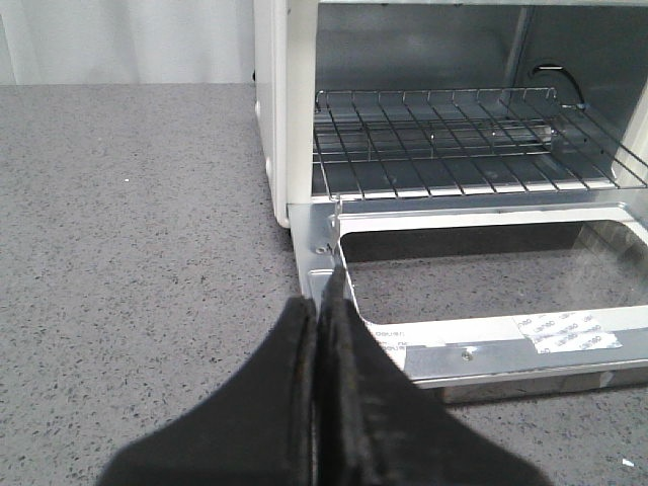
<question>What is the distance between the camera and the oven door at <486, 335>? Roughly is fine.</question>
<answer>around 11 inches</answer>
<question>Is the camera closer to the point at <100, 174> than to the point at <325, 276>?</question>
<answer>no</answer>
<question>dist the point at <100, 174> to the oven door at <486, 335>? Roughly is fine.</question>
<answer>around 15 inches</answer>
<question>What is the range offset of the point at <210, 368> behind the point at <408, 438>? Roughly is fine.</question>
<answer>around 9 inches</answer>
<question>Between the point at <163, 226> and the point at <412, 398>, what's closest to the camera?</question>
<answer>the point at <412, 398></answer>
